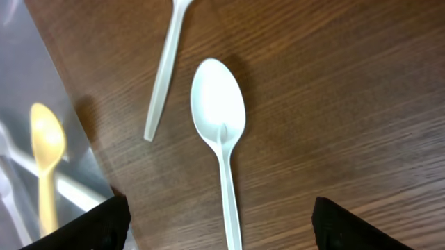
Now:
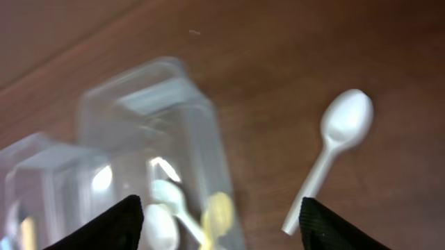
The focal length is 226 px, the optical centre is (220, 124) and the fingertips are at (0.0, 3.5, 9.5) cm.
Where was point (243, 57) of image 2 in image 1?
out of view
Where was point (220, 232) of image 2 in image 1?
[55, 157]
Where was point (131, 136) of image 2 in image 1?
out of view
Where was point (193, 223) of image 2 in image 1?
[25, 158]
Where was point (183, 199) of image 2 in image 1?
[7, 131]
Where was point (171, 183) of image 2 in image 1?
out of view
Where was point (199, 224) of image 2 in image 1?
[31, 156]
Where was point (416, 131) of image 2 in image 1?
out of view
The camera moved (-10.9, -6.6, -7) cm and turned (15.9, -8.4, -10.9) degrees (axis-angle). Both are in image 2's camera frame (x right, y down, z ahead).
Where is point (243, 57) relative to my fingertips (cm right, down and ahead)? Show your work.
In image 1: out of view, so can't triangulate
Estimated depth ≈ 30.5 cm
Right of the camera = (x - centre x) × depth / focal length = (243 - 220) × 30.5 / 226 = 3.1 cm
Down from the camera = (y - centre y) × depth / focal length = (57 - 124) × 30.5 / 226 = -9.0 cm
Offset = (right, down, depth) - fingertips = (3.1, -9.0, 30.5) - (0.0, 3.5, 9.5) = (3.1, -12.5, 21.0) cm
Between the fingers? no
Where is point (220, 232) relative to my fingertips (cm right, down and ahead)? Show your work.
In image 1: (55, 157)
Lens distortion: small
Without the rotation = (55, 157) rotated by (-15.9, 8.4, 10.9) degrees = (84, 190)
Parallax in x = 84 - 220 = -136 px
Pixels from centre = 84 - 220 = -136 px
Depth = (focal length × move right - pixels from centre × move ahead) / parallax = (226 × (-10.9) - (-136) × (-7)) / (-136) = (-2463.4 - 952) / (-136) = -3415.4 / (-136) = 25.1 cm
Right of the camera = (x - centre x) × depth / focal length = (220 - 220) × 25.1 / 226 = 0.0 cm
Down from the camera = (y - centre y) × depth / focal length = (232 - 124) × 25.1 / 226 = 12.0 cm
Offset = (right, down, depth) - fingertips = (0.0, 12.0, 25.1) - (0.0, 3.5, 9.5) = (0.0, 8.5, 15.6) cm
Between the fingers? no
